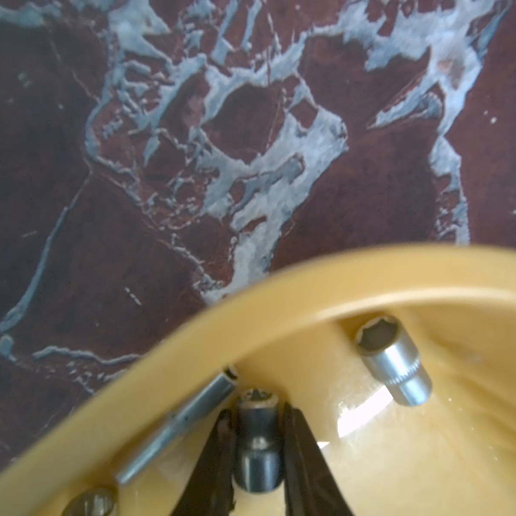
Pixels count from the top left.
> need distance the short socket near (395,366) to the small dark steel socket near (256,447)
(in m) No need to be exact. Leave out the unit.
0.05
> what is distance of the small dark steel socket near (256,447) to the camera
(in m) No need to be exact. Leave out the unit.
0.08
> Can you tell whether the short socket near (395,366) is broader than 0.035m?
No.
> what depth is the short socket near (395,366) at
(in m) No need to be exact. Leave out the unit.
0.08
